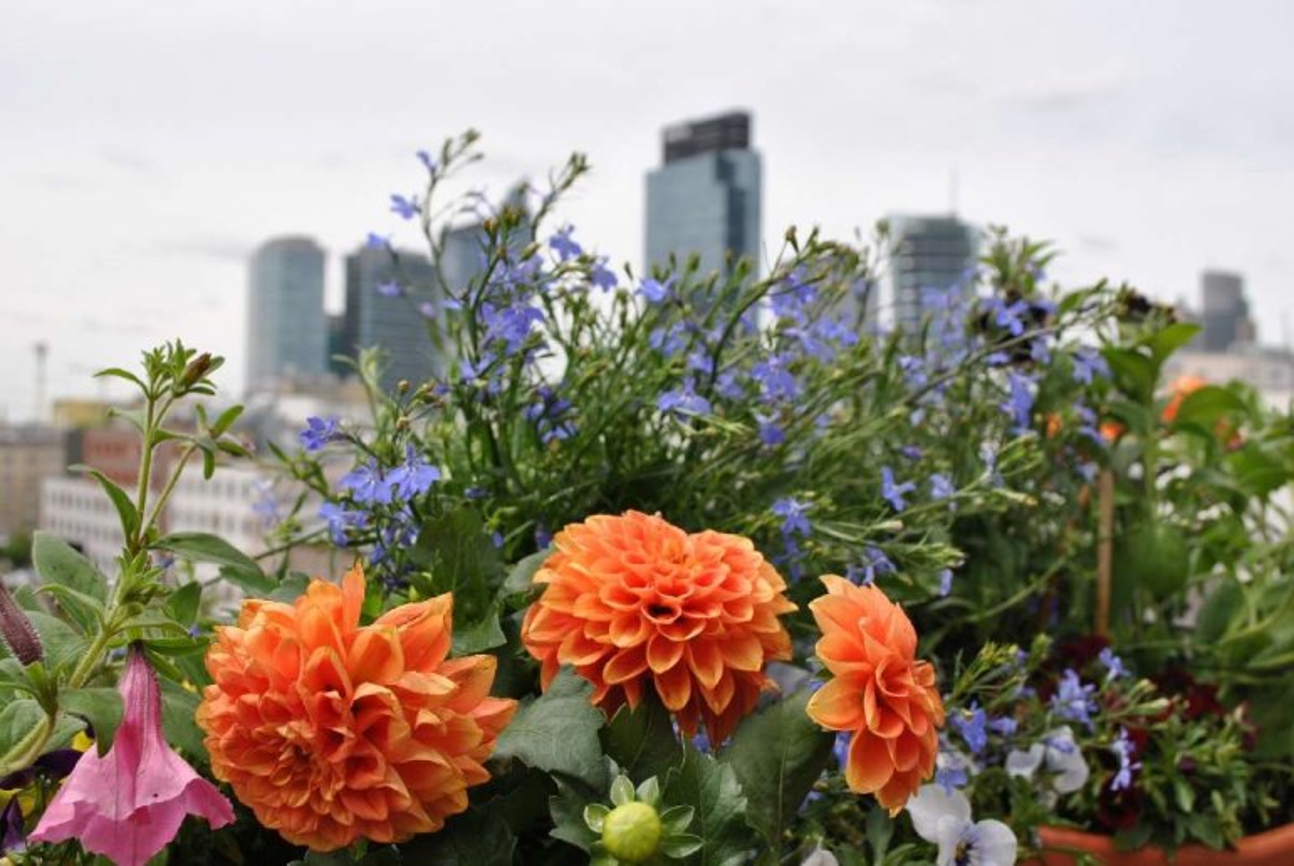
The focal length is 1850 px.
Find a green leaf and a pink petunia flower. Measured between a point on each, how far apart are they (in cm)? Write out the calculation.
Green leaf: pixel (777, 762), depth ~ 66.4 cm
Pink petunia flower: pixel (131, 784), depth ~ 59.9 cm
Offset in the image plane ~ 21.3 cm
Depth offset = 66.4 - 59.9 = 6.5 cm
Total distance = sqrt(offset in the image plane**2 + depth offset**2) = sqrt(21.3**2 + 6.5**2) = 22.3 cm
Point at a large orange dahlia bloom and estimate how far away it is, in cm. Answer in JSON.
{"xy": [349, 717], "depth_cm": 59.2}
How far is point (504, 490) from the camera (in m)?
0.825
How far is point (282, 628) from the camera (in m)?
0.602
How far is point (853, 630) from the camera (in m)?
0.641
